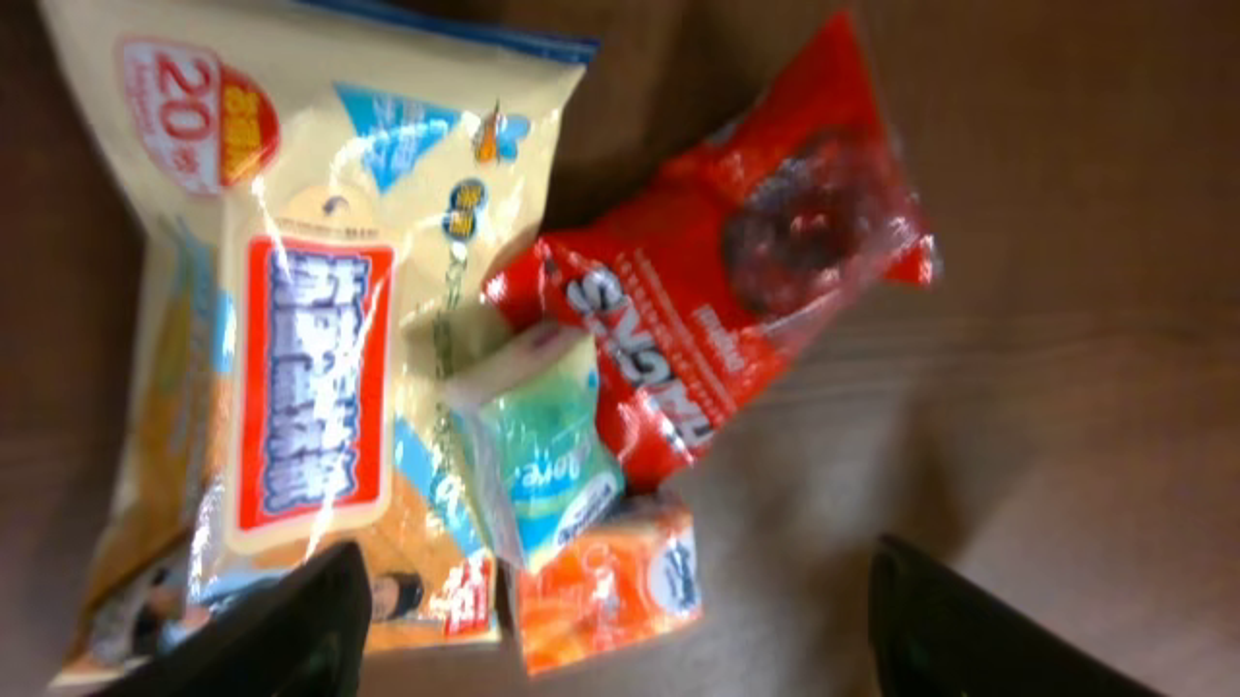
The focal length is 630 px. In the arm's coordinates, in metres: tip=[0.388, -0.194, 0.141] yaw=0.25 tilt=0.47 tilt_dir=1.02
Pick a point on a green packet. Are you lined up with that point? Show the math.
Green packet: pixel (545, 477)
Spot straight below the gripper: (498, 415)
Gap right in the image ≈ 0.014 m
Gap up in the image ≈ -0.021 m
Image right, in the arm's axes = (cos(yaw), sin(yaw)) = (cos(0.25), sin(0.25)) = (0.969, 0.247)
Image up, in the arm's axes = (-sin(yaw), cos(yaw)) = (-0.247, 0.969)
Move = gap right × image right + gap up × image up = 0.014 × (0.969, 0.247) + (-0.021) × (-0.247, 0.969) = (0.019, -0.017) m
Goal = tip + move = (0.388, -0.194) + (0.019, -0.017) = (0.407, -0.211) m
Distance to move = √(0.019² + (-0.017)²) = 0.025 m
Lined up (within 0.02 m)? 0.025 ≥ 0.02, so no
